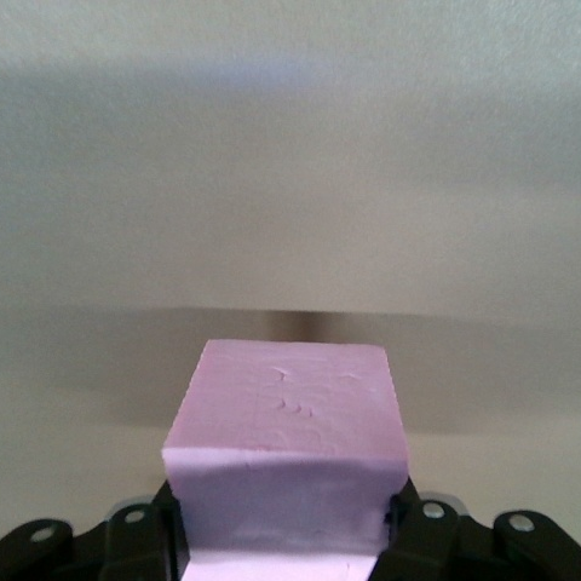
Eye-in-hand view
width across the block at (285, 450) (centimeters): 6
the block at (285, 450) camera depth (centimeters): 12
